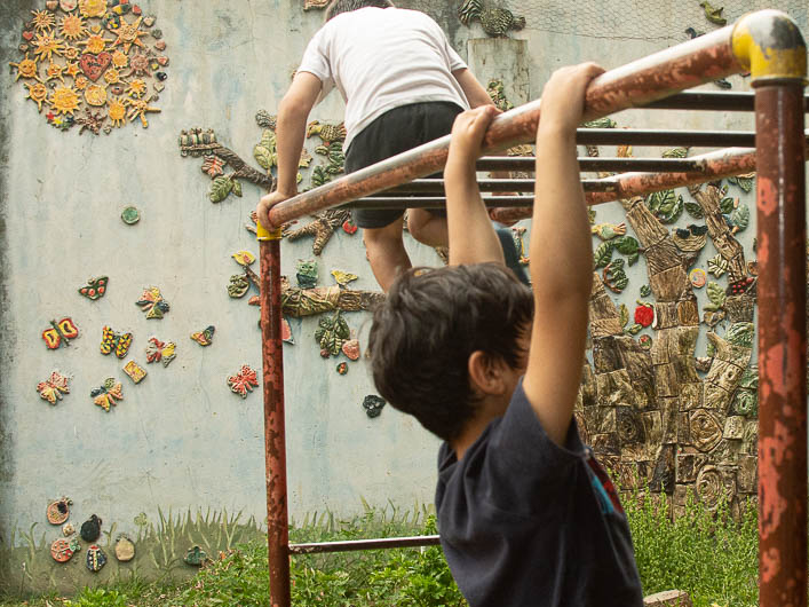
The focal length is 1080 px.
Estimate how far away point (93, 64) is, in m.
5.188
